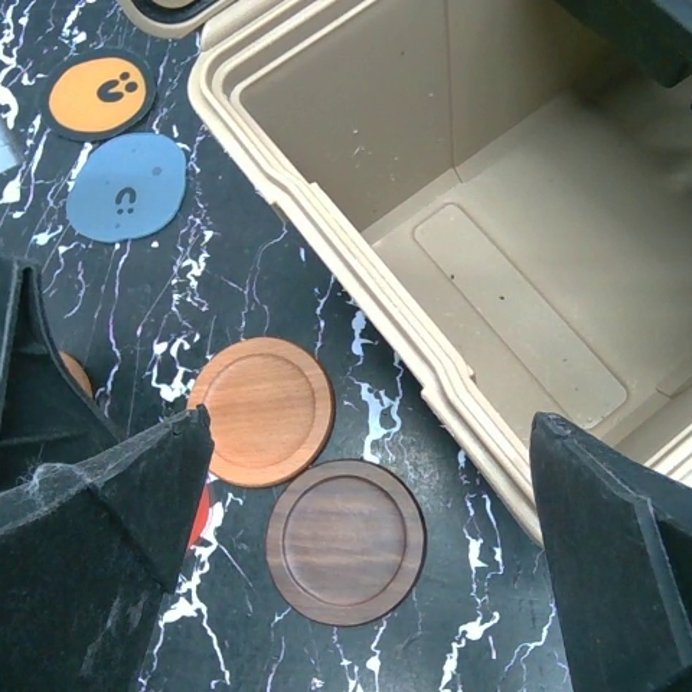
Q1. Tell me the width of the dark brown coaster seen at (345, 541) in the real world. (in meters) Answer in JSON.
A1. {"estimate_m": 0.089}

Q2. Across, is the grey-blue coaster seen at (126, 186) bigger than 0.03 metres? Answer in JSON.
A2. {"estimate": true}

Q3. Identify the one closer to the camera: the grey-blue coaster seen at (126, 186) or the dark brown coaster seen at (345, 541). Answer in JSON.
A3. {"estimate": "dark brown coaster"}

